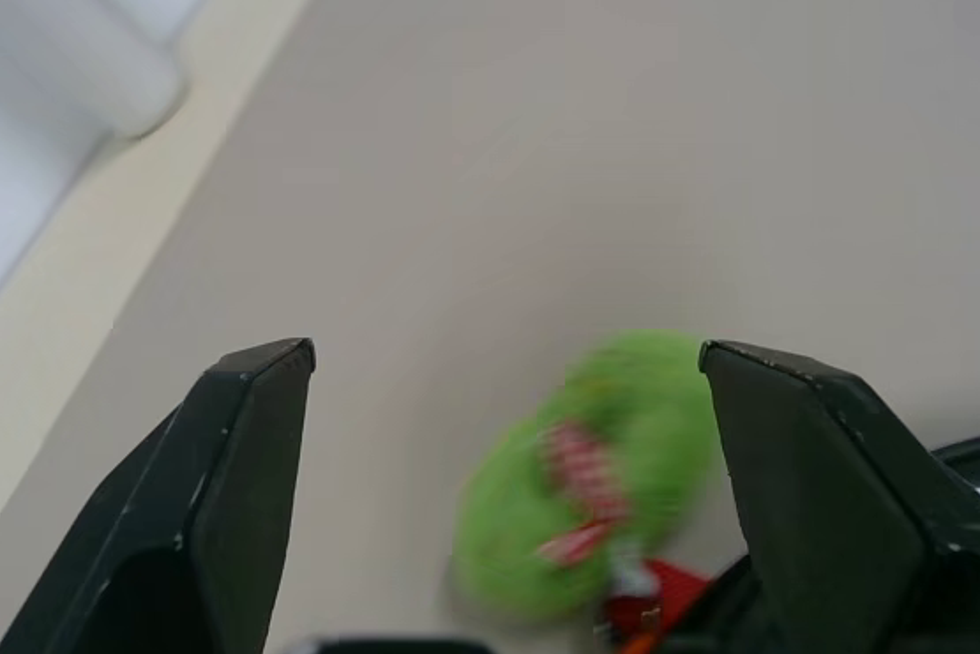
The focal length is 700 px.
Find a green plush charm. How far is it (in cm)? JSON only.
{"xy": [587, 485], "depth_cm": 17.4}
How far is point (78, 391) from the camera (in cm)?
40.9
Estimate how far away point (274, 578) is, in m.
0.079
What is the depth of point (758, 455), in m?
0.087
